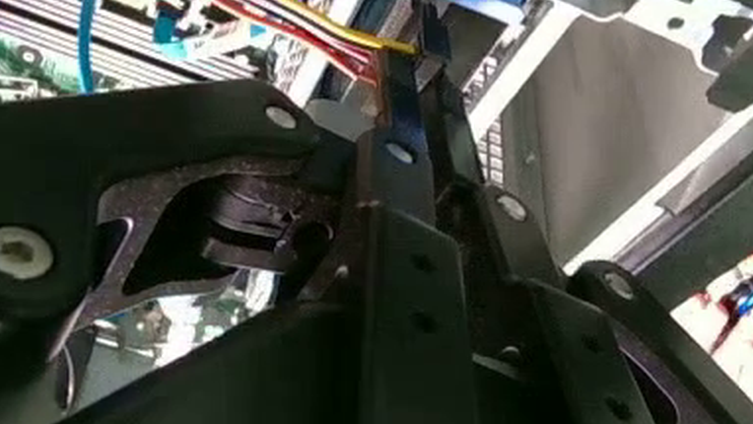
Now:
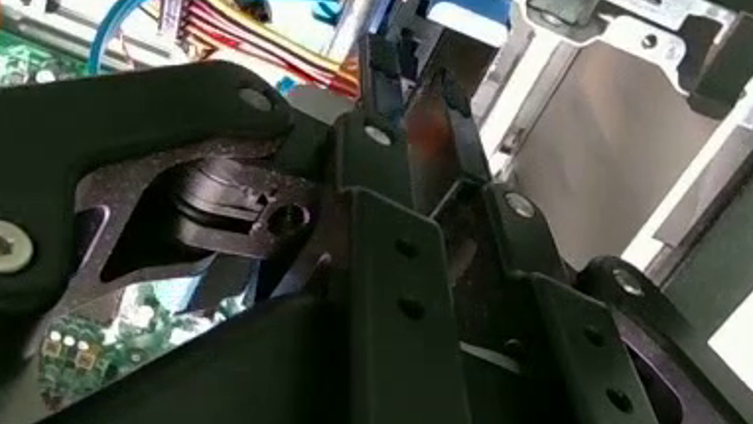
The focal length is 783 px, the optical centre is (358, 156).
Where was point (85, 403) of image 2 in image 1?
on the gripper
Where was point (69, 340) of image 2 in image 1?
hidden
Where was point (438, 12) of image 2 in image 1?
out of view
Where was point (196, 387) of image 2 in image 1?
on the gripper
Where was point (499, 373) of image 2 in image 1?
on the gripper
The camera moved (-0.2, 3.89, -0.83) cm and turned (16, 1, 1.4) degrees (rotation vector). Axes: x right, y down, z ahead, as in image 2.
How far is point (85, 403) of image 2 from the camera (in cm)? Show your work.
In image 1: it moves with the camera, so can't triangulate
Depth ≈ 6.7 cm
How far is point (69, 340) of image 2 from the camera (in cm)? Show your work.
In image 1: hidden, so can't triangulate
Depth ≈ 41.0 cm
